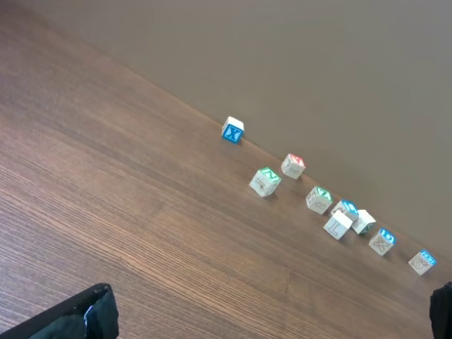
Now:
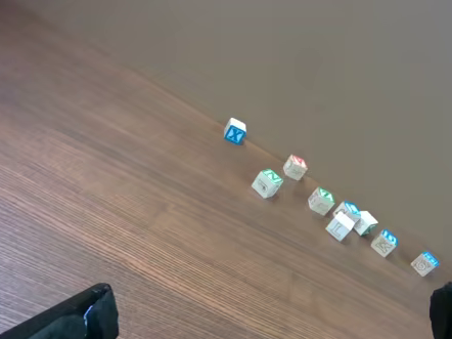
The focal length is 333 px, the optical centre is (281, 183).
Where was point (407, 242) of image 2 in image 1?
[405, 240]
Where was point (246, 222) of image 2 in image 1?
[244, 221]
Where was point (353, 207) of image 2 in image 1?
[351, 206]
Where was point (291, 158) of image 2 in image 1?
[289, 157]
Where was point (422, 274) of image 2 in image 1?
[420, 273]
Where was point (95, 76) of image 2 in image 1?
[92, 74]
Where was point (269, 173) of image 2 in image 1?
[267, 172]
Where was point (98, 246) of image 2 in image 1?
[95, 245]
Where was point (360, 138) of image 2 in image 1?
[358, 137]
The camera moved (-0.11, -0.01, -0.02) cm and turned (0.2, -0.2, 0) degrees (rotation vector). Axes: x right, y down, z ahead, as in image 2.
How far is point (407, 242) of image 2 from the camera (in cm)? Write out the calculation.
Same point in image 1: (405, 240)
Lens distortion: small
Corrected for the turn = (405, 240) rotated by (-0.2, 0.2, 0) degrees = (406, 241)
Disparity in x = 406 - 407 = -1 px, too small to triangulate
Estimated depth: about 66.6 cm
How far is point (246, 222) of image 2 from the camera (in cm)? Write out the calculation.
Same point in image 1: (244, 221)
Lens distortion: small
Corrected for the turn = (244, 221) rotated by (-0.2, 0.2, 0) degrees = (245, 222)
Disparity in x = 245 - 246 = -1 px, too small to triangulate
Estimated depth: about 41.7 cm
